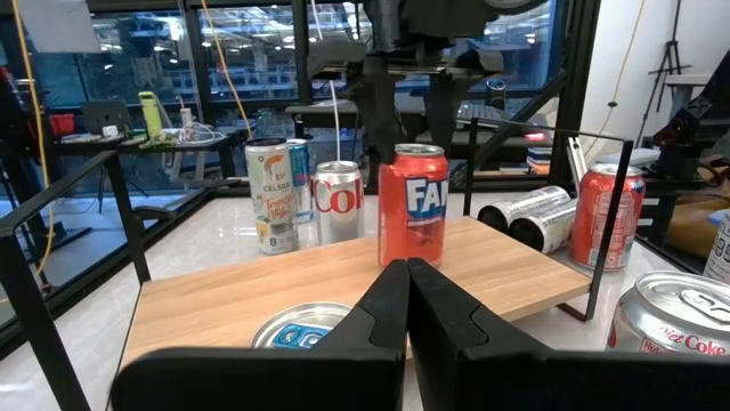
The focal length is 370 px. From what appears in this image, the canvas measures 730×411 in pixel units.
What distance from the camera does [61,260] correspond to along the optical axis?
7.791ft

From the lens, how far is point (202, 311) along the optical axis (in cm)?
32.3

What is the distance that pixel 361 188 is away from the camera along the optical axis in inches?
19.19

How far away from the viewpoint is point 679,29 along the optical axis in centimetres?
278.8

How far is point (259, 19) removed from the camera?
3121mm

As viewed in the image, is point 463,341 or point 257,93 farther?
point 257,93

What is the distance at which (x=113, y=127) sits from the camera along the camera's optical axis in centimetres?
219.8

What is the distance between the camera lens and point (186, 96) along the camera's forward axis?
3293 mm

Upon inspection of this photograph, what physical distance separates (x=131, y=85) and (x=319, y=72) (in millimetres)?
3741

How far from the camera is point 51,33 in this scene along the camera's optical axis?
2.705 m

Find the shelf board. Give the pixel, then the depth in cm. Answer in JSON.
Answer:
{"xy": [479, 268], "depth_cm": 38.2}

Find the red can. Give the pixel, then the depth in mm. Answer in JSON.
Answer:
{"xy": [412, 206], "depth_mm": 336}

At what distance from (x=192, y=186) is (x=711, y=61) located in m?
4.259

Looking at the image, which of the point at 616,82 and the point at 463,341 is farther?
the point at 616,82

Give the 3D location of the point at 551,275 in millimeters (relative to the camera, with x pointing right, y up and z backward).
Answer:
(181, -66, -363)

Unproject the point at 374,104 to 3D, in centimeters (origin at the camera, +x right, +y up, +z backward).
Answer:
(0.5, 9.1, -32.2)

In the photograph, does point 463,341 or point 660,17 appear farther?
point 660,17

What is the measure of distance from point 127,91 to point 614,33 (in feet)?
13.394

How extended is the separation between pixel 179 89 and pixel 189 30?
0.510m
